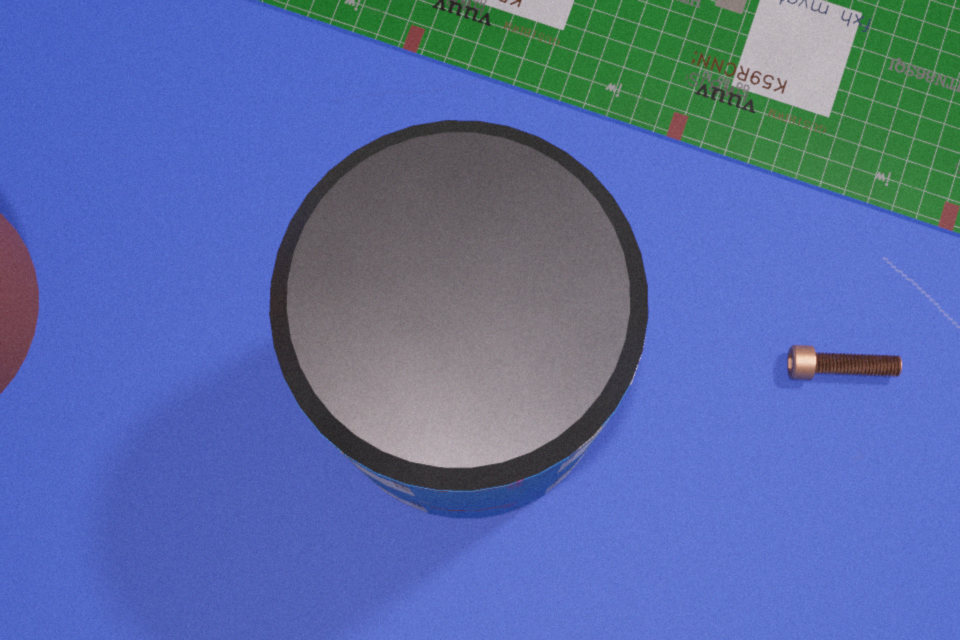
In terms of distance to the camera, between the can @ [459, 313] and the bolt @ [840, 363] the larger belongs to the bolt.
The depth of pixel [77, 96] is 15 inches.
Judging by eye, pixel [457, 202] is 10 inches from the camera.
Relative to the camera, pixel [335, 280] sits at a depth of 10 inches.
